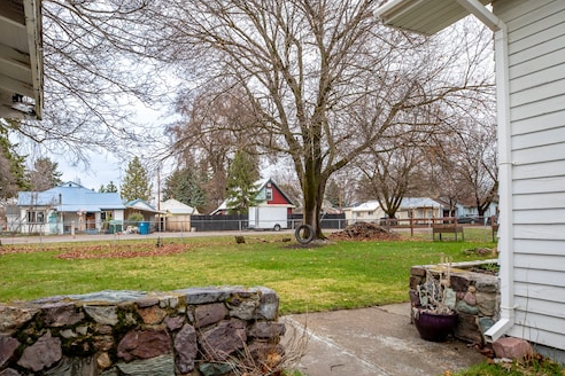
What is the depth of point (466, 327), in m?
3.914
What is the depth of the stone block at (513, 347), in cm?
326.7
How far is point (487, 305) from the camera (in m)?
3.725
